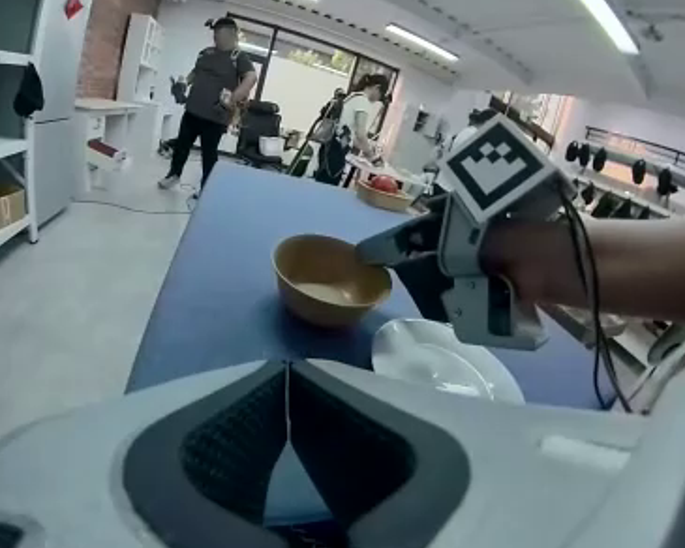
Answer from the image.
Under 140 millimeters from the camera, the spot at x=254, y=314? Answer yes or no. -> no
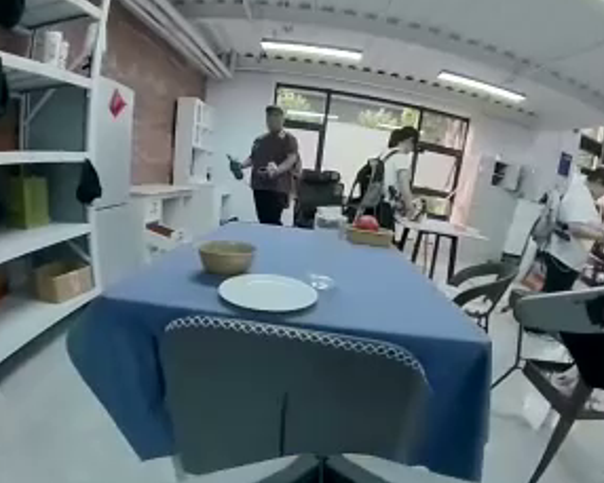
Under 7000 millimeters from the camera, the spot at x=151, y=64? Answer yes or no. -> yes
